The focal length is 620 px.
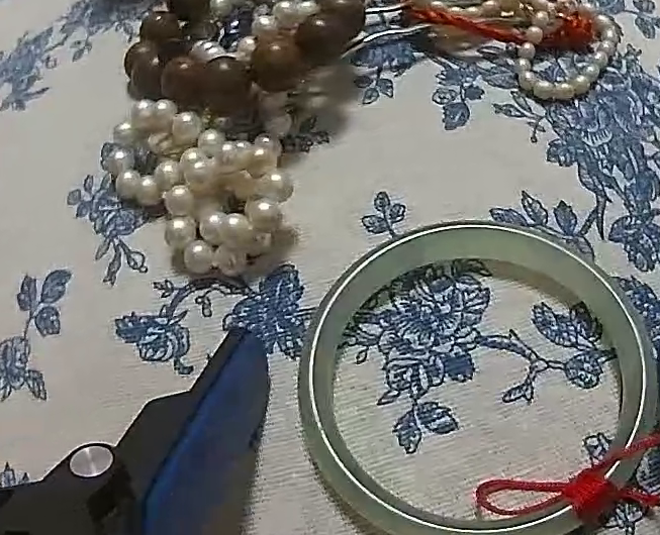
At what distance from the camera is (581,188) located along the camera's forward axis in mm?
145

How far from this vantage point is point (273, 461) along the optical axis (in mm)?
121

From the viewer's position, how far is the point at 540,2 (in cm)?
16.6

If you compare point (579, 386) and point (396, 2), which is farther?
point (396, 2)

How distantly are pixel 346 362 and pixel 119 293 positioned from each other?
58 mm

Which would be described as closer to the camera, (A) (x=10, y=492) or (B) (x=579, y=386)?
(A) (x=10, y=492)

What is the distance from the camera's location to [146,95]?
0.560ft

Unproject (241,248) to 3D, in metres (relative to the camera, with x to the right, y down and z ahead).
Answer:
(-0.020, -0.004, 0.140)

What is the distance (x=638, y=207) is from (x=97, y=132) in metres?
0.154

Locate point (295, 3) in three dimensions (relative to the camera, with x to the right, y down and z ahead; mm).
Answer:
(-12, -72, 161)

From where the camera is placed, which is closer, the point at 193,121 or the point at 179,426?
the point at 179,426

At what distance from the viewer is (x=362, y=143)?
0.161m

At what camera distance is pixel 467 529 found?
10.5 centimetres

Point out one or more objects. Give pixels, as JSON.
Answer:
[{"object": "brown bead bracelet", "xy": [254, 36]}, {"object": "red cord", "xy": [567, 491]}, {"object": "pale green jade bangle", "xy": [324, 395]}]

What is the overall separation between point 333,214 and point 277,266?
19 millimetres

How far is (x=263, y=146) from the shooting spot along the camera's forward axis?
14.2cm

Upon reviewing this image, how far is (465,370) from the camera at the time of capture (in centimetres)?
12.6

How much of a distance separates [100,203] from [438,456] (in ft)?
0.353
